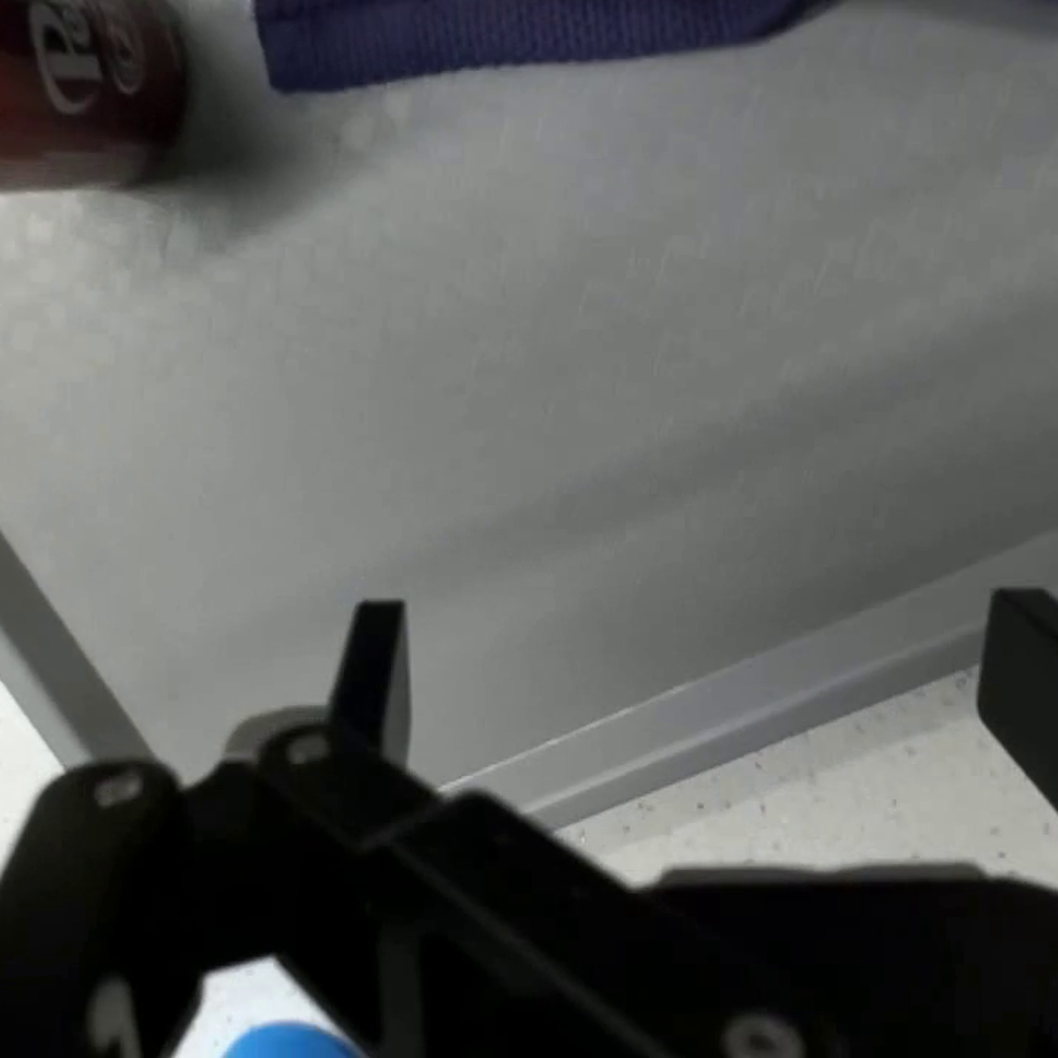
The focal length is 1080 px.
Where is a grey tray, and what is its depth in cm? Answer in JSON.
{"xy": [684, 357], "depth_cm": 29.3}
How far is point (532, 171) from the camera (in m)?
0.28
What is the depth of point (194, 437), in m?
0.32
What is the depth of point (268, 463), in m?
0.32
